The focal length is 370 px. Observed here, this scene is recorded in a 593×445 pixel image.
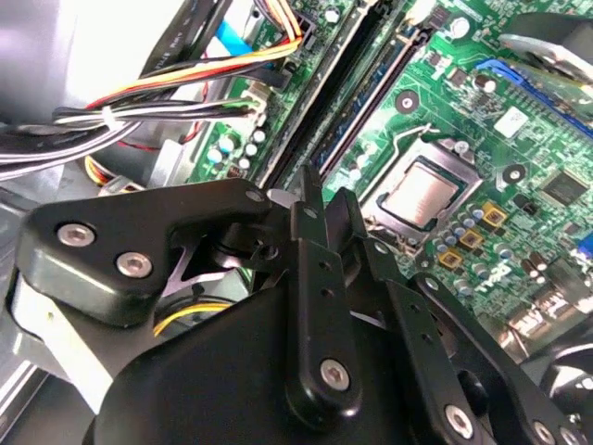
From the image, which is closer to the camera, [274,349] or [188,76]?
[274,349]

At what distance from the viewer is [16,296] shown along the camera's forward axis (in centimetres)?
7.4

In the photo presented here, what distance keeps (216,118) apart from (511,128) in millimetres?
150

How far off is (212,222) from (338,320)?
0.139ft

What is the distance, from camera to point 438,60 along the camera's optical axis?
6.84 inches

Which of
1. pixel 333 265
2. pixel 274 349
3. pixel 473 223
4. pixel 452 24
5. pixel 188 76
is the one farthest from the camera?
pixel 473 223

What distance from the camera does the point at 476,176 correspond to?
19.9 centimetres

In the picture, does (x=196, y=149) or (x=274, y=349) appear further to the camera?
(x=196, y=149)

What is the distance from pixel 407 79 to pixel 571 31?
0.077m

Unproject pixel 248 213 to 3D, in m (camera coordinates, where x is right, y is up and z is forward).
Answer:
(-0.013, 0.002, 0.105)

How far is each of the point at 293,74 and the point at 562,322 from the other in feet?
0.762

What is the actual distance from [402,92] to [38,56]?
0.200m

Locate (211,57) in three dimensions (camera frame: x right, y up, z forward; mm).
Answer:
(-32, 62, 140)

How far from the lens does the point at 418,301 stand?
3.83 inches

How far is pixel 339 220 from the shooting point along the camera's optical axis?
141 mm

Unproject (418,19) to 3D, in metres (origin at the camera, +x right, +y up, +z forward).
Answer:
(0.051, 0.084, 0.152)

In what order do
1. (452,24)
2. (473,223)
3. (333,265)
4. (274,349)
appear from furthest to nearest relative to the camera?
(473,223) → (452,24) → (333,265) → (274,349)

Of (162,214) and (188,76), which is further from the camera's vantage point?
(188,76)

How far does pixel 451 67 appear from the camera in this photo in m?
0.176

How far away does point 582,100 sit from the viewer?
4.91 inches

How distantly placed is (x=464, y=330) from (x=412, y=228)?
123 mm

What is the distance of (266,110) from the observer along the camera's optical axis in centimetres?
17.9

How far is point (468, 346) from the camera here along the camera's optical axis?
0.099 m
